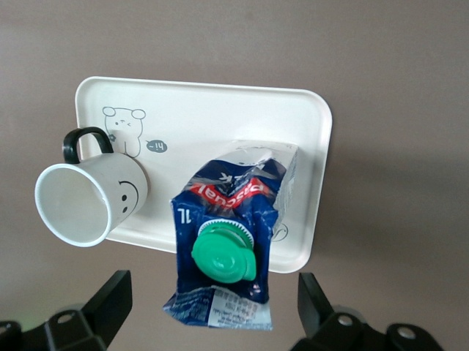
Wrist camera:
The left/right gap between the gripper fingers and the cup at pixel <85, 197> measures 17 centimeters left.
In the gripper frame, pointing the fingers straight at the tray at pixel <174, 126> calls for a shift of 6 centimeters left and 10 centimeters up.
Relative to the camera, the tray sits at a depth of 34 centimeters.
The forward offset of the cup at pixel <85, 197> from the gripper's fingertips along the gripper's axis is 18 centimeters.
